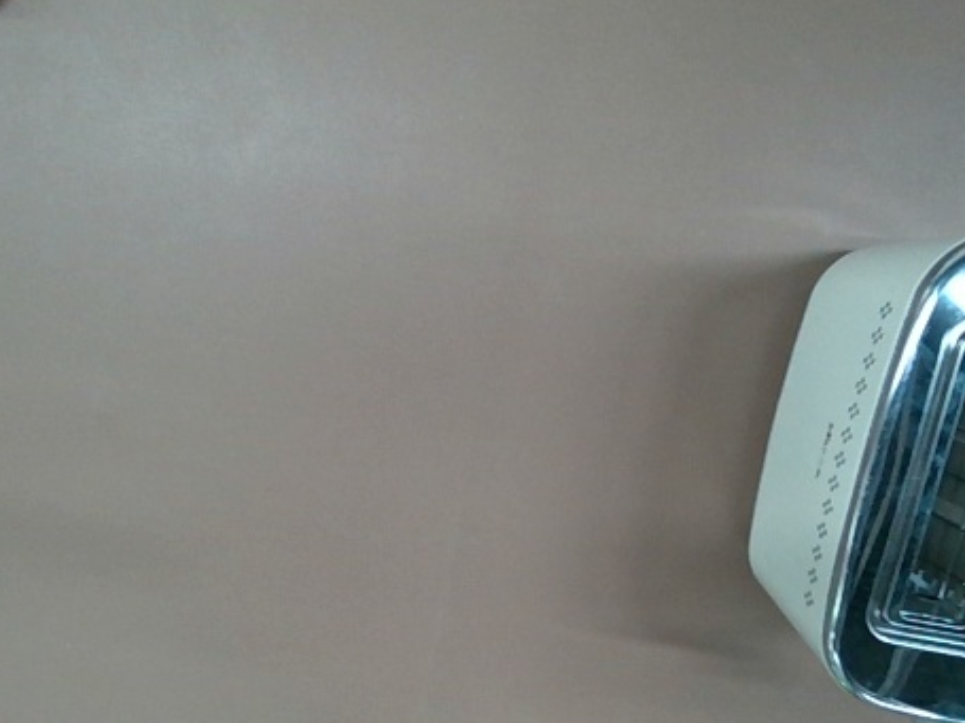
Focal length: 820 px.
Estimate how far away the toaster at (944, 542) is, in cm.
41.9
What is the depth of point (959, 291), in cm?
37.7
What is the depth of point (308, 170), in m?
0.562
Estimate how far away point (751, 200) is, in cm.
54.5
